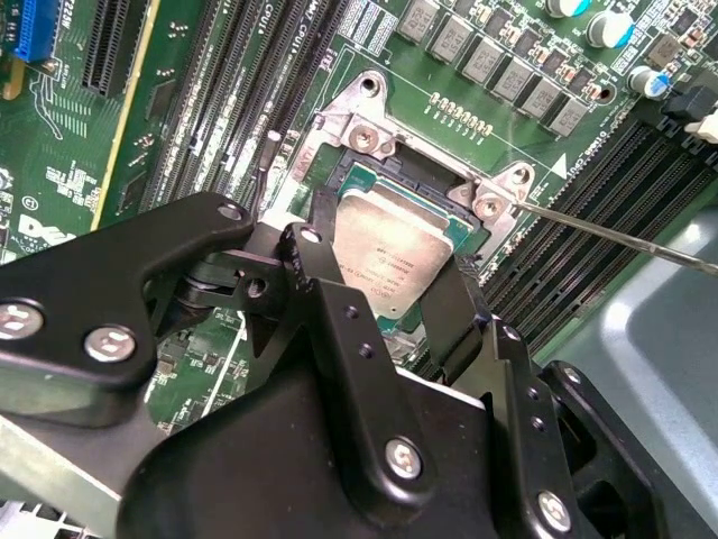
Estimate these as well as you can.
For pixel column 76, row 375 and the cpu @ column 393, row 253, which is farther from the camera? cpu @ column 393, row 253
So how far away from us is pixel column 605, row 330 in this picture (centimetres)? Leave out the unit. 17
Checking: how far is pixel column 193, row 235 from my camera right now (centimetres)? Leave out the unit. 9
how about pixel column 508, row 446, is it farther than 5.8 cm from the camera yes
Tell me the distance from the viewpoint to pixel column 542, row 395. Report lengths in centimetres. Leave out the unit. 10
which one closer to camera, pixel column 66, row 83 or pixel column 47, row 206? pixel column 66, row 83
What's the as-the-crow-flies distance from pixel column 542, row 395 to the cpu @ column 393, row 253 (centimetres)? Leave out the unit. 7
